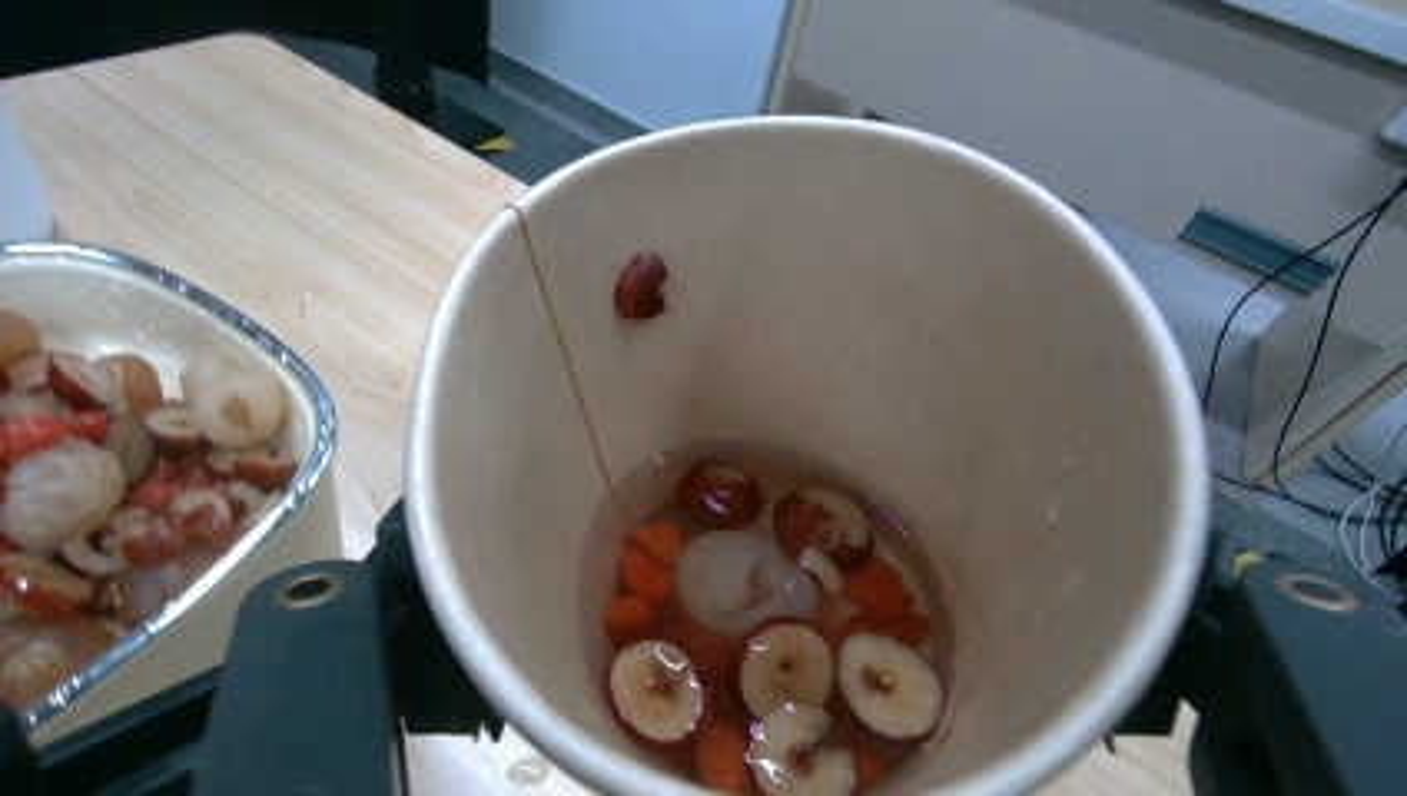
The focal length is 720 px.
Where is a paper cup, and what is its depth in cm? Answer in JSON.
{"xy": [1063, 412], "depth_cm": 8.8}
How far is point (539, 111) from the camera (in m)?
1.82
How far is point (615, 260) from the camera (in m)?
0.10
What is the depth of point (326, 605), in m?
0.06
